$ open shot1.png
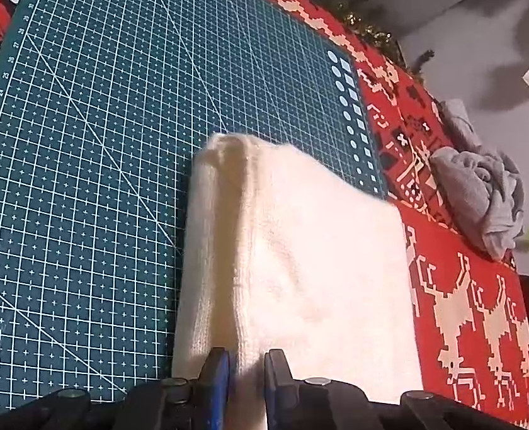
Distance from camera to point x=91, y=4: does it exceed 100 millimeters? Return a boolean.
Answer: true
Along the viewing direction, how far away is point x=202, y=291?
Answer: 178 millimeters
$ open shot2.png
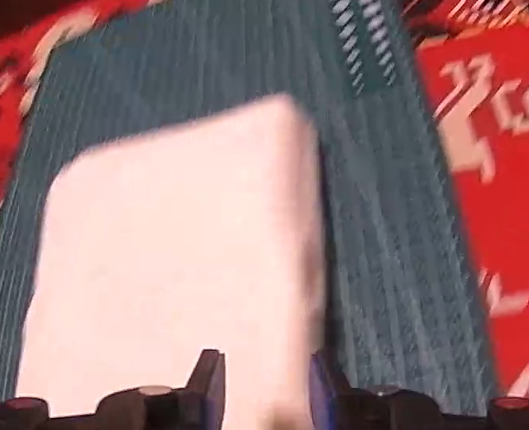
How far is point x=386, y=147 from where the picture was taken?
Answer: 307 millimeters
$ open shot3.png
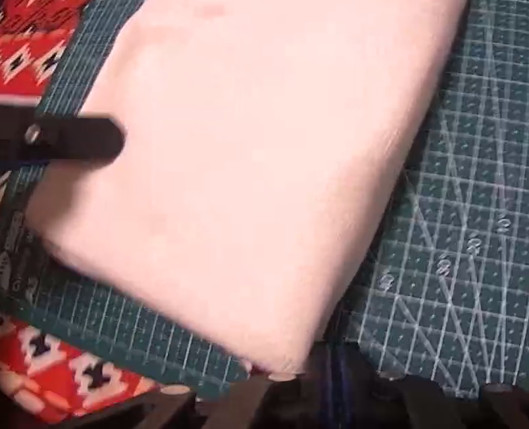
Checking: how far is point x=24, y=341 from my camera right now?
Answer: 248 millimeters
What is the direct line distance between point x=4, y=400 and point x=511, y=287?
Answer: 273 millimeters
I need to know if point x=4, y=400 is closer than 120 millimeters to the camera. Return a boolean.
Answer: false
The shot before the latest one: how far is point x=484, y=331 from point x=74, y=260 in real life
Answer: 195 millimeters
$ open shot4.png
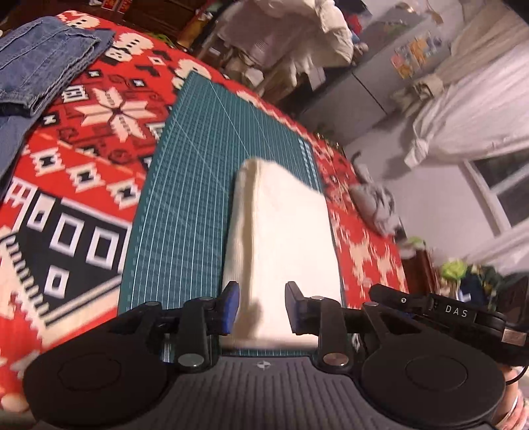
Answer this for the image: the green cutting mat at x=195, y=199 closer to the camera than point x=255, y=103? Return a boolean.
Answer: true
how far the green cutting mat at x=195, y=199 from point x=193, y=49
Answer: 1620 millimeters
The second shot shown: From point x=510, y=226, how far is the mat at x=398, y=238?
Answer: 53 millimeters
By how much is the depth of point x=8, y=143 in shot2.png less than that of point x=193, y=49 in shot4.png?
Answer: 808 millimeters
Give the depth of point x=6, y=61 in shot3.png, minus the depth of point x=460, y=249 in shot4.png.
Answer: -665 millimeters
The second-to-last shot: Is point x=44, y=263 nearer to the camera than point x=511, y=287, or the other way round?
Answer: point x=511, y=287
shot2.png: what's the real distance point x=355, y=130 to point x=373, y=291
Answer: 99 millimeters
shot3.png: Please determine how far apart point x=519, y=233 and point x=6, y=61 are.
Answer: 379 millimeters
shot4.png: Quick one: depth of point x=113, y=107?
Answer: 212 millimeters
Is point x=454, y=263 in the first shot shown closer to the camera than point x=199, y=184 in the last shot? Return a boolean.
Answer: false
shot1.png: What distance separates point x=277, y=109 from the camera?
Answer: 304 millimeters
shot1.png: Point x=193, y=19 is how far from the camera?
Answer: 282 millimeters
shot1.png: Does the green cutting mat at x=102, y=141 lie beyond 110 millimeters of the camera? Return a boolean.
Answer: true
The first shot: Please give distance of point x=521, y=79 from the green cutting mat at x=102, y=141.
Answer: 1625 millimeters
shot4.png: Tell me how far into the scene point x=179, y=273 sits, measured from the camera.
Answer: 197 millimeters
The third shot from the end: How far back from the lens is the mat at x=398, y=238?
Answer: 275 millimeters
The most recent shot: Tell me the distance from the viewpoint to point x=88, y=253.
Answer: 150 millimeters
